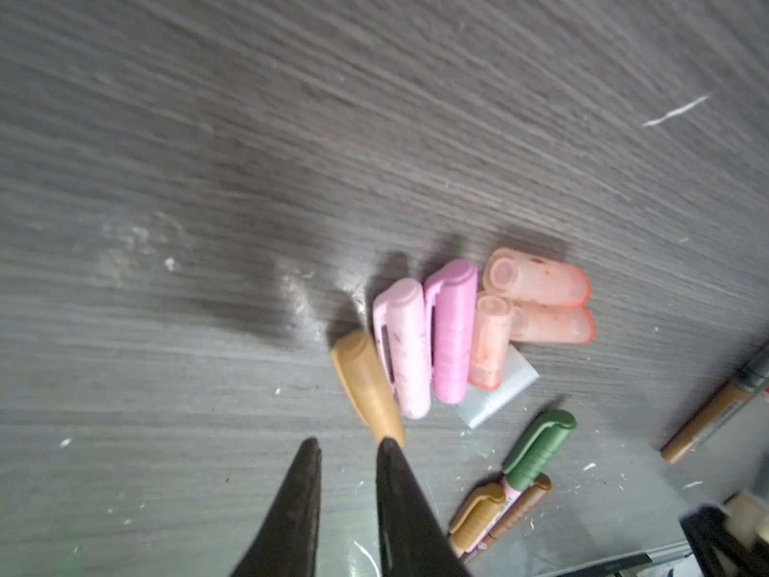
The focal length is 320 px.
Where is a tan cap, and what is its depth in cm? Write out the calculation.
Pixel: (365, 387)
Opposite edges: (349, 399), (388, 384)
Apparent span = √((388 − 349)² + (399 − 384)²) = 42 px
Physical span ≈ 1.4 cm
Depth = focal length × physical span / apparent span = 320 × 1.4 / 42 = 10.7 cm
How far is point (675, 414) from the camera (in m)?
0.24
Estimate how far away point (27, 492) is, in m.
0.11
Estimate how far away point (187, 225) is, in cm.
8.2
